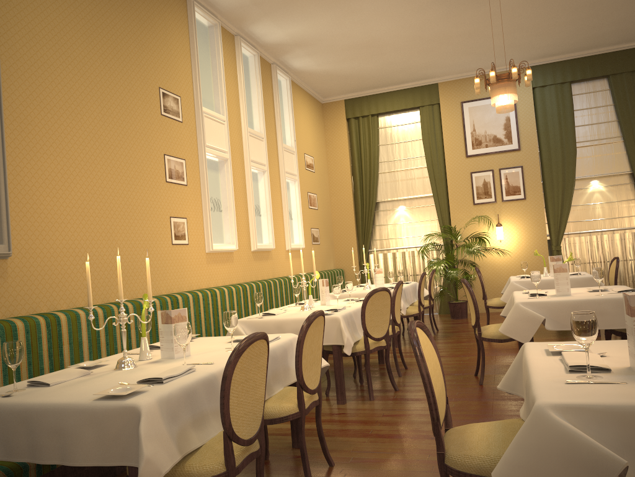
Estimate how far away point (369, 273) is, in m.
8.22
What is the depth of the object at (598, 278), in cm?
454.5
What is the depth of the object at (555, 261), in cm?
728.1
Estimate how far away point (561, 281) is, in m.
4.79
